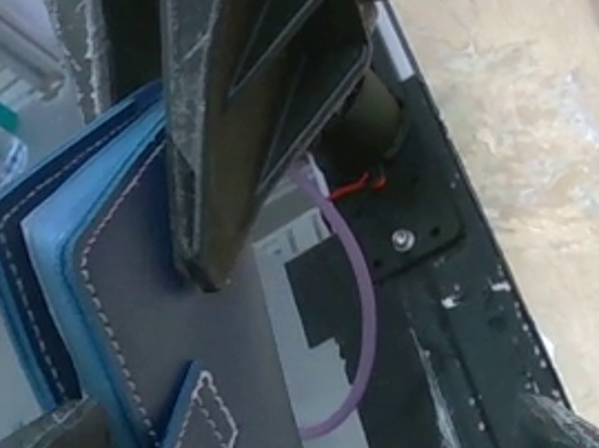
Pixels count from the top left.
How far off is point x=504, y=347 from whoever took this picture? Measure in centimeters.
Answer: 47.0 centimeters.
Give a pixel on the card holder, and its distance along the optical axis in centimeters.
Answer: x=196, y=431, 16.1 centimeters
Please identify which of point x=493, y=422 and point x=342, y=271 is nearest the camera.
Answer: Point x=493, y=422.
